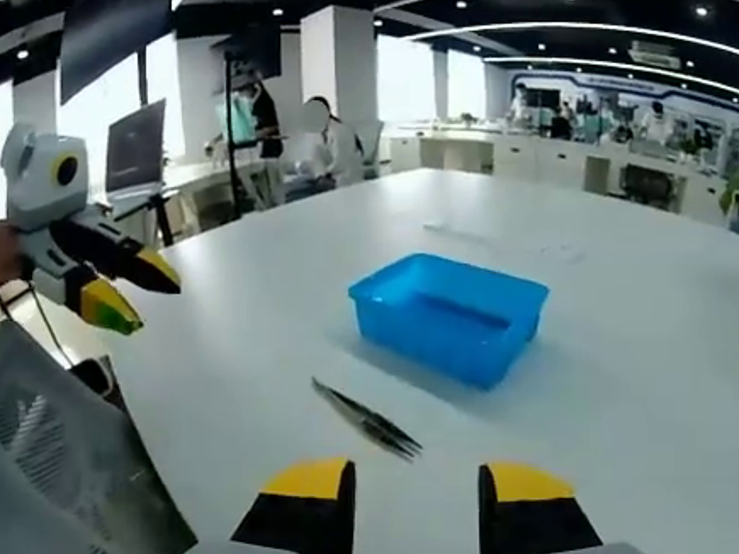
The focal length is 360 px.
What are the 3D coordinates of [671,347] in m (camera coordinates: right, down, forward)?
(0.321, 0.071, 0.279)

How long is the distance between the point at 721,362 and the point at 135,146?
1267 millimetres

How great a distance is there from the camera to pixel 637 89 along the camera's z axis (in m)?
4.068

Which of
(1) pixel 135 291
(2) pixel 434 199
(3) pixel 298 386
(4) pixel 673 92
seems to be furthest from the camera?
(4) pixel 673 92

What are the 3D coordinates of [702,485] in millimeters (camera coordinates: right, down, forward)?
(232, 147, 138)

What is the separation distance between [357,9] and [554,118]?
288.8 cm

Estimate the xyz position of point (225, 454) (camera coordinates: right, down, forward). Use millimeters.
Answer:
(-117, 134, 239)

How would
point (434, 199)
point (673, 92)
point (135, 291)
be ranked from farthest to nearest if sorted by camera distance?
point (673, 92) → point (434, 199) → point (135, 291)

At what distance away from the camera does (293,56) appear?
3.930 m

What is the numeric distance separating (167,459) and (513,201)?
0.856m

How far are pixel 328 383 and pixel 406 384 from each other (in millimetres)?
70

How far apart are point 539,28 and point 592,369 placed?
578.9cm

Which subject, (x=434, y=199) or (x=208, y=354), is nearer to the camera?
(x=208, y=354)

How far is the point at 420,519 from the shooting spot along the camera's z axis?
181 mm

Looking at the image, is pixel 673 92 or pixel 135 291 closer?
pixel 135 291

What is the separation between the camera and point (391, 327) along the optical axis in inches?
13.06

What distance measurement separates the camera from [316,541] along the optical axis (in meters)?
0.065

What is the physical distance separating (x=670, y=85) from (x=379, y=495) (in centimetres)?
675.1

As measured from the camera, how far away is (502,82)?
524.9cm

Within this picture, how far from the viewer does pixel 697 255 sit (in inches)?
19.13

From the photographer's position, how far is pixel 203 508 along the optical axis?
0.193m

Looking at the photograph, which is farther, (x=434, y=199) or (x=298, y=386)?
(x=434, y=199)

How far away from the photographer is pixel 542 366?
0.295m
